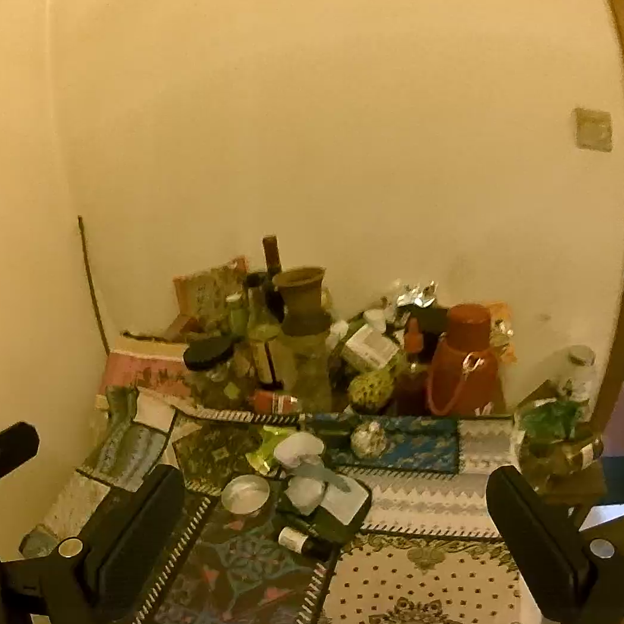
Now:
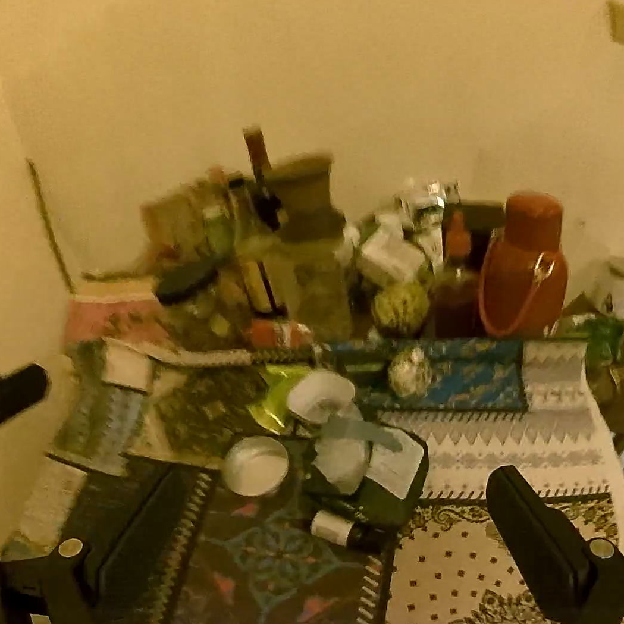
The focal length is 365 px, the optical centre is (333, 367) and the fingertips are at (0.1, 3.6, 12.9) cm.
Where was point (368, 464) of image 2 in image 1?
[323, 497]
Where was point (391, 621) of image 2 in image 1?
[326, 610]
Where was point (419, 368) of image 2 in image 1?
[374, 436]
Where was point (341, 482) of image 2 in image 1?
[302, 506]
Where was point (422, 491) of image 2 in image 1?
[363, 522]
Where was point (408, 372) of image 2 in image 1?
[364, 438]
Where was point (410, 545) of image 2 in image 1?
[349, 559]
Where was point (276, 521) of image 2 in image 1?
[255, 534]
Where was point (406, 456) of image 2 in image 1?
[353, 496]
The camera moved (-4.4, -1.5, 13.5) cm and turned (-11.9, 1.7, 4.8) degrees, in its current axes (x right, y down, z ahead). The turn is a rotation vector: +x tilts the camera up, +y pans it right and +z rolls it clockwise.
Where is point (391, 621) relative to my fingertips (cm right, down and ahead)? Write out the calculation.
Same point in image 1: (326, 610)
Lens distortion: significant, but it mostly cancels in the depth
Corrected for the turn = (326, 610) rotated by (11.9, -1.7, -4.8) degrees = (332, 513)
Parallax in y = 513 - 621 = -108 px
Pixels from centre = 513 - 367 = 146 px
Depth = (focal length · move down - pixels from centre · move ahead) / parallax = (365 · (-1.5) - 146 · 13.5) / (-108) = (-547.5 - 1971) / (-108) = -2518.5 / (-108) = 23.3 cm
Right of the camera ≈ 4.5 cm
Down from the camera ≈ 19.9 cm
Offset = (right, down, depth) - fingertips = (4.5, 19.9, 23.3) - (0.1, 3.6, 12.9) = (4.4, 16.3, 10.4) cm
Would the fingertips close on that exact spot? no
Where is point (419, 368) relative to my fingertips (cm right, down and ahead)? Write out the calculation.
Same point in image 1: (374, 436)
Lens distortion: small
Corrected for the turn = (374, 436) rotated by (11.9, -1.7, -4.8) degrees = (365, 356)
Parallax in x = 365 - 419 = -54 px
Pixels from centre = 365 - 333 = 32 px
Depth = (focal length · move right - pixels from centre · move ahead) / parallax = (365 · (-4.4) - 32 · 13.5) / (-54) = (-1606 - 432) / (-54) = -2038 / (-54) = 37.7 cm
Right of the camera = (x - centre x) · depth / focal length = (419 - 333) · 37.7 / 365 = 8.9 cm
Down from the camera = (y - centre y) · depth / focal length = (368 - 367) · 37.7 / 365 = 0.1 cm
Offset = (right, down, depth) - fingertips = (8.9, 0.1, 37.7) - (0.1, 3.6, 12.9) = (8.8, -3.5, 24.8) cm
Would the fingertips close on that exact spot? no
